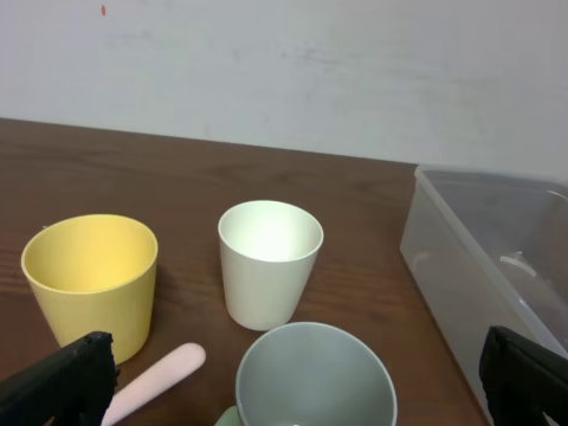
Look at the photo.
**Taking 0.6 m as the threshold, is the point at (562, 244) beyond it from the camera?
[A] Yes
[B] No**
B

**Taking 0.3 m as the threshold, is the point at (78, 159) beyond it from the camera?
[A] No
[B] Yes**
B

**Taking 0.1 m as the threshold, is the point at (485, 284) beyond it from the camera?
[A] Yes
[B] No**
A

**Taking 0.3 m as the threshold, is the point at (20, 169) beyond it from the camera?
[A] No
[B] Yes**
B

**Taking 0.8 m as the threshold, is the point at (405, 189) beyond it from the camera?
[A] Yes
[B] No**
B

**Taking 0.6 m as the threshold, is the point at (263, 328) beyond it from the camera?
[A] No
[B] Yes**
A

